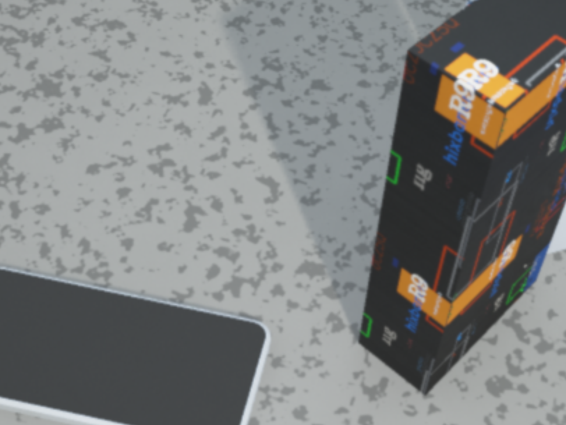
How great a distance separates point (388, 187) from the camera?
397 millimetres

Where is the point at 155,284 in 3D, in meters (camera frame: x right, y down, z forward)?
(-0.062, 0.035, 0.505)

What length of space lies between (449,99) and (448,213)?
0.053 m

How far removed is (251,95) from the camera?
1.937ft

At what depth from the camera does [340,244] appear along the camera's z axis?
524mm

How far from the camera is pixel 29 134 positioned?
56.5 centimetres

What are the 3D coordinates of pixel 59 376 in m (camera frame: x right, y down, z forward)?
(-0.098, 0.073, 0.462)

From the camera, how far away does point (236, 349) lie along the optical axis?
47.4 centimetres

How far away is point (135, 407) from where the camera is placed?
0.453 m

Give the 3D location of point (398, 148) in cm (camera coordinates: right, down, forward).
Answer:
(4.3, -2.4, 37.8)

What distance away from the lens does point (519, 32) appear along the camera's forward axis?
35.0 centimetres

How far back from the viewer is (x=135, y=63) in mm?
604

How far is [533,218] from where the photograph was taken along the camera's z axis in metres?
0.434
